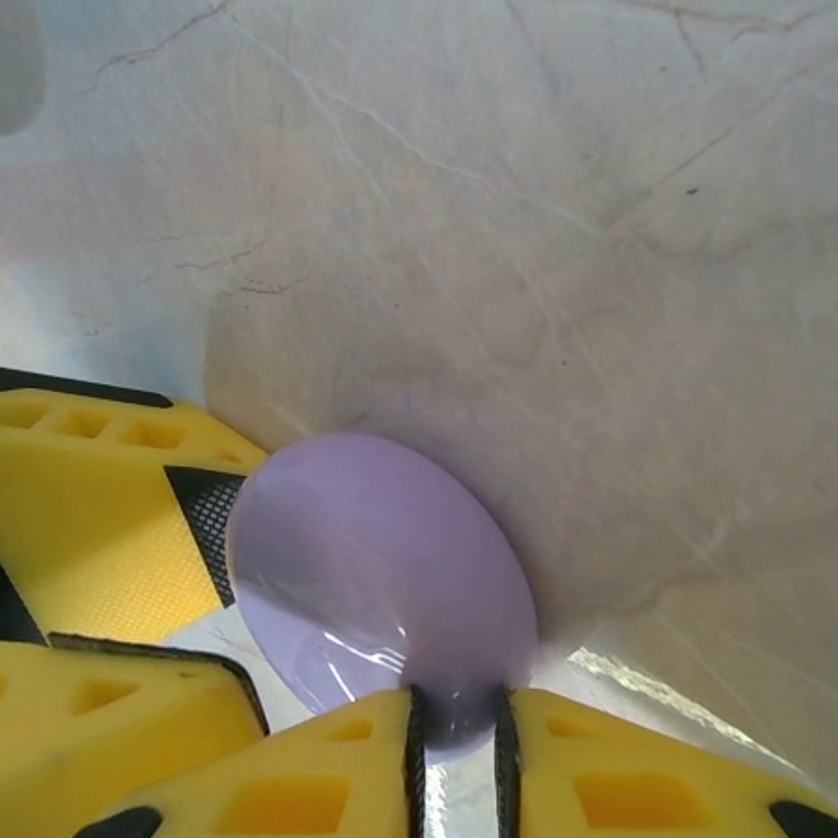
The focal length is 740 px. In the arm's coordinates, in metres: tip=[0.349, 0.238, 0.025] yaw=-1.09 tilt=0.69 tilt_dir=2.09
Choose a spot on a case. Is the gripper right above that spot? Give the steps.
Case: pixel (381, 585)
Going straight down, the gripper lands at: (462, 727)
Error right in the picture ≈ -0.010 m
Error up in the picture ≈ 0.019 m
Picture right, in the arm's axes = (cos(yaw), sin(yaw)) = (cos(-1.09), sin(-1.09)) = (0.462, -0.887)
Picture up, in the arm's axes = (-sin(yaw), cos(yaw)) = (0.887, 0.462)
Move = error right × picture right + error up × picture up = -0.010 × (0.462, -0.887) + 0.019 × (0.887, 0.462) = (0.012, 0.018) m
Target = tip + move = (0.349, 0.238) + (0.012, 0.018) = (0.361, 0.256) m
Length of the move = √(0.012² + 0.018²) = 0.022 m
Lined up (within 0.02 m)? 0.022 ≥ 0.02, so no
